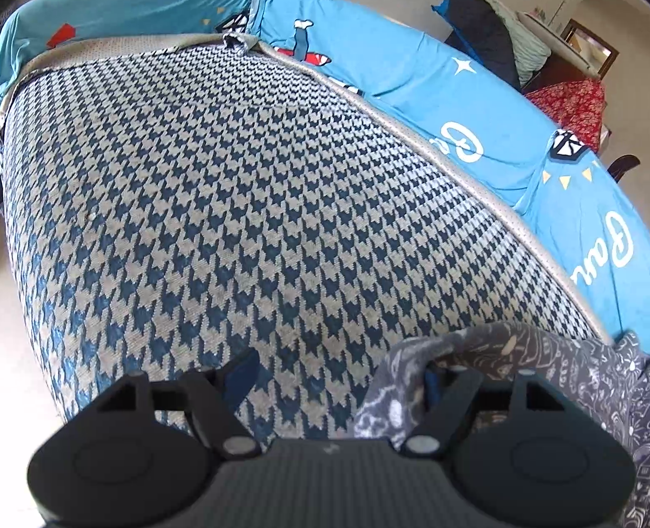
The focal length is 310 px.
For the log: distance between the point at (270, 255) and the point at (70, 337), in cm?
16.1 cm or so.
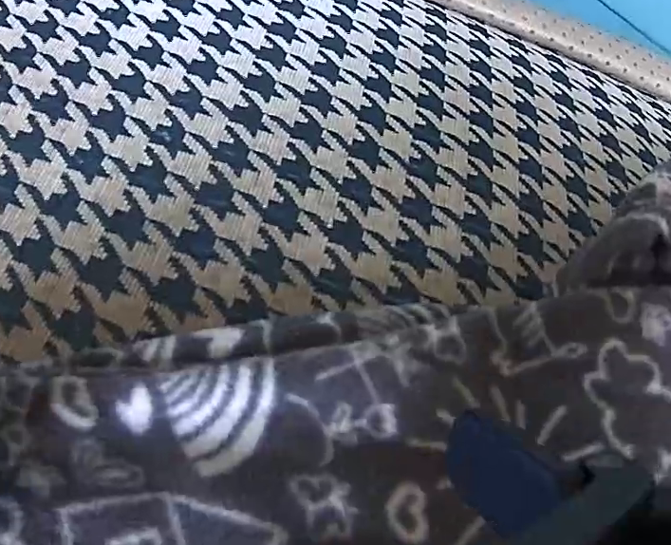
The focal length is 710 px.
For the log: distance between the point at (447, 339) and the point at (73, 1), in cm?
23.1 cm or so.
